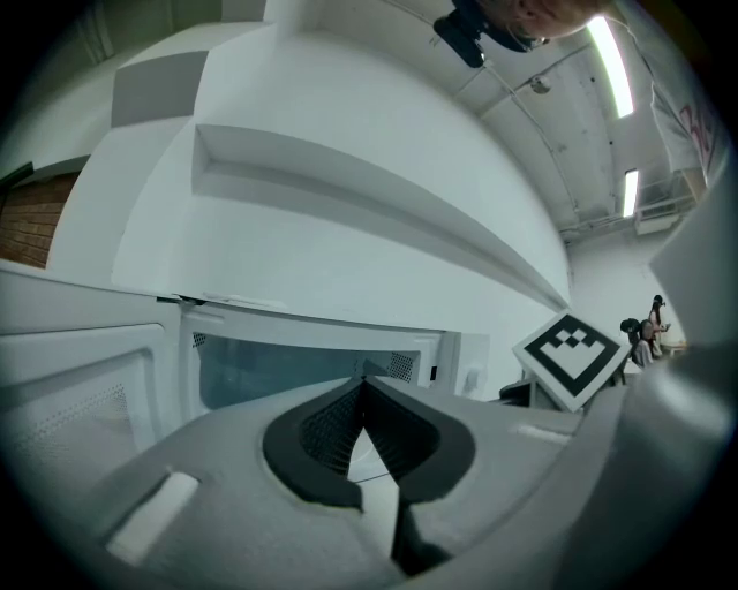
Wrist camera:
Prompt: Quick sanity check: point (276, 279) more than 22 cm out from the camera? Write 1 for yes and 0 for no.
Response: 1

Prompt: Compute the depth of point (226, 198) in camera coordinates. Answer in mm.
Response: The camera is 428 mm from point (226, 198).

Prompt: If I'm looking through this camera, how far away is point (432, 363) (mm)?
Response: It's about 248 mm away.

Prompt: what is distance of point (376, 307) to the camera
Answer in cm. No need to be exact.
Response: Estimated at 61 cm.

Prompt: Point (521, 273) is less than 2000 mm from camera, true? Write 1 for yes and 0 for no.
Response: 1

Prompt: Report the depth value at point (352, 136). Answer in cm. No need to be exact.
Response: I'd say 45 cm.

